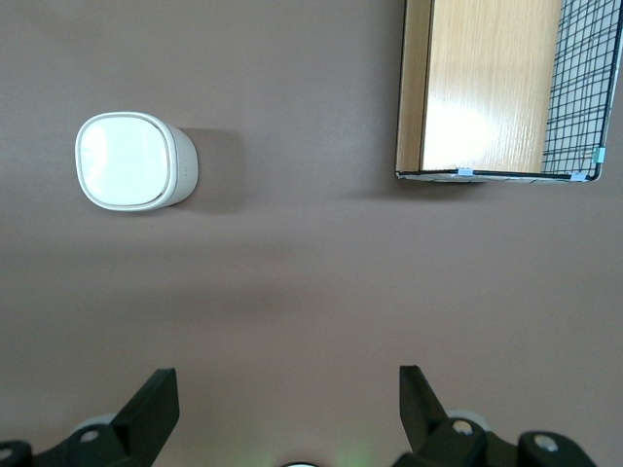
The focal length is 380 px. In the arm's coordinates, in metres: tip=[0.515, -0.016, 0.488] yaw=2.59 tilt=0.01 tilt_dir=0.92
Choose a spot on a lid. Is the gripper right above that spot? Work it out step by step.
Lid: at (122, 153)
Spot straight below the gripper: (311, 225)
Error right in the image ≈ -0.246 m
Error up in the image ≈ 0.117 m
Image right, in the arm's axes = (cos(yaw), sin(yaw)) = (cos(2.59), sin(2.59)) = (-0.852, 0.524)
Image up, in the arm's axes = (-sin(yaw), cos(yaw)) = (-0.524, -0.852)
Move = error right × image right + error up × image up = -0.246 × (-0.852, 0.524) + 0.117 × (-0.524, -0.852) = (0.148, -0.229) m
Goal = tip + move = (0.515, -0.016) + (0.148, -0.229) = (0.663, -0.245) m
Length of the move = √(0.148² + (-0.229)²) = 0.273 m
Lined up (within 0.02 m)? 0.273 ≥ 0.02, so no
